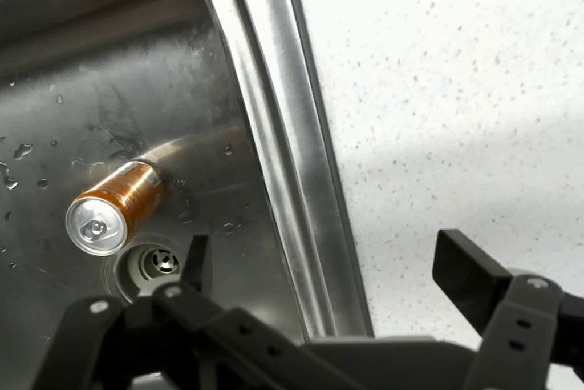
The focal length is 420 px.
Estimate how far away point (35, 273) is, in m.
0.50
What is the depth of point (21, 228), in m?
0.48
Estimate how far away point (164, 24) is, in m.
0.38
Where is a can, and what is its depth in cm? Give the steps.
Pixel: (110, 209)
Endpoints: (94, 186), (137, 228)
Apparent size = sqrt((137 - 94)**2 + (228 - 186)**2) = 60 px
True size ~ 5.1 cm
Depth = focal length * true size / apparent size = 420 * 5.1 / 60 = 35.7 cm
